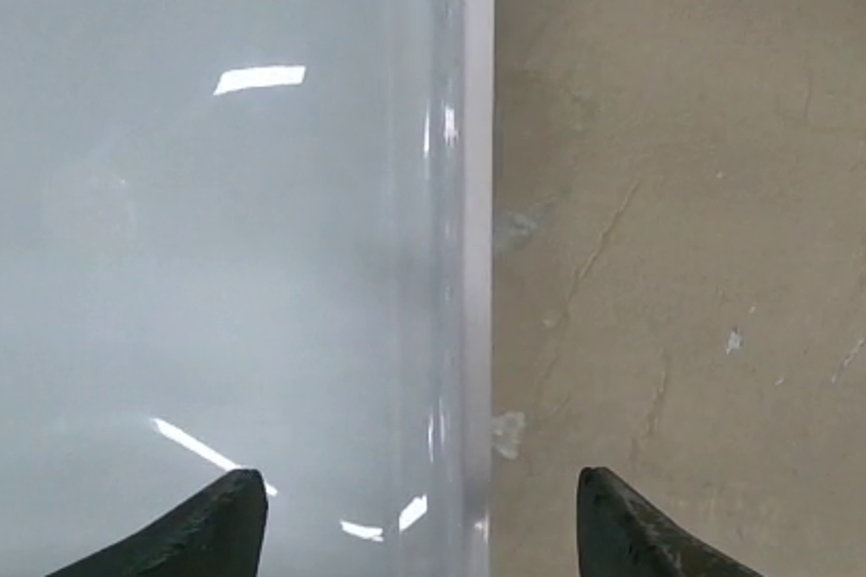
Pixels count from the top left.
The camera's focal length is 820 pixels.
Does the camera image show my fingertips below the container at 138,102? Yes.
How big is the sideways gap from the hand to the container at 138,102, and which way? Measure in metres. About 0.085 m left.
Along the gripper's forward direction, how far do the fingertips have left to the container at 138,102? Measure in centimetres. Something like 13.0 cm.
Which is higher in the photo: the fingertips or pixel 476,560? The fingertips are higher in the photo.
